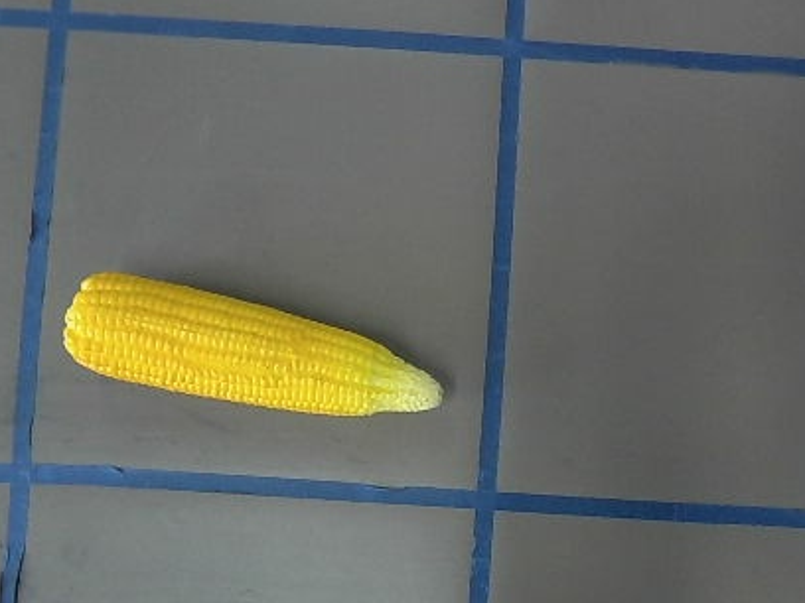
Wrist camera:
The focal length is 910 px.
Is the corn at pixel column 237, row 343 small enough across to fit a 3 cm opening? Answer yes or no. no
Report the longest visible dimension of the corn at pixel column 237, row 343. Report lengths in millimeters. My estimate is 183 mm.
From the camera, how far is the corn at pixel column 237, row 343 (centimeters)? I'd say 43.3 cm.
